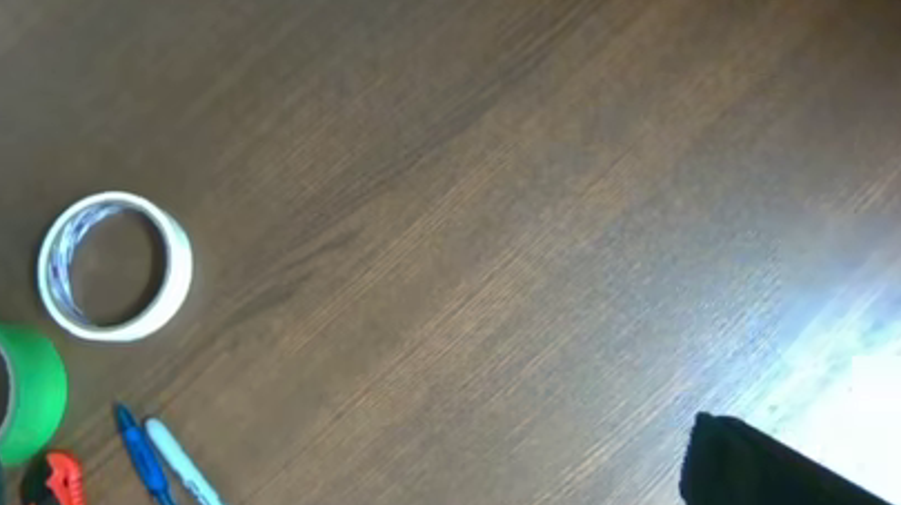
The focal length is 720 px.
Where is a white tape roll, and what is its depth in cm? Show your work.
Position in the image: (103, 205)
Edges: (38, 266), (192, 266)
Size in the image = 192 - 38 = 154 px
Actual size ≈ 9.6 cm
Distance from the camera = focal length * actual size / size in the image = 720 * 9.6 / 154 = 44.9 cm
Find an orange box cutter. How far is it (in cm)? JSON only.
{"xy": [50, 490], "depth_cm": 42.4}
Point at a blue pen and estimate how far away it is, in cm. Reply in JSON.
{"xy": [143, 454], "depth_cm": 42.3}
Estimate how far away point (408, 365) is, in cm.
42.5
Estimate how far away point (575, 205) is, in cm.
43.6
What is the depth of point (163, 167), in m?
0.477
